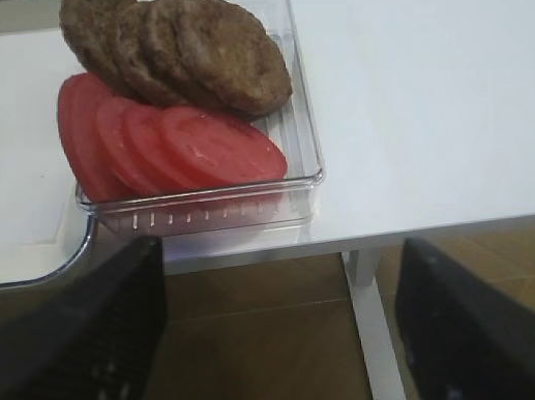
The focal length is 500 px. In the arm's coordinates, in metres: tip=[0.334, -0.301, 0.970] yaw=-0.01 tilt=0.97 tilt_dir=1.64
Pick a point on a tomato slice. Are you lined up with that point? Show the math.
Tomato slice: pixel (219, 149)
Going straight down, the gripper lands at: (313, 395)
Offset right in the picture ≈ -0.049 m
Offset up in the picture ≈ 0.130 m
Picture right, in the arm's axes = (cos(yaw), sin(yaw)) = (cos(-0.01), sin(-0.01)) = (1.000, -0.010)
Picture up, in the arm's axes = (-sin(yaw), cos(yaw)) = (0.010, 1.000)
Move = offset right * picture right + offset up * picture up = -0.049 * (1.000, -0.010) + 0.130 * (0.010, 1.000) = (-0.048, 0.130) m
New position = tip + move = (0.334, -0.301) + (-0.048, 0.130) = (0.286, -0.171) m
Distance to move = sqrt((-0.048)^2 + 0.130^2) = 0.139 m
Lined up (within 0.02 m)? 0.139 >= 0.02, so no
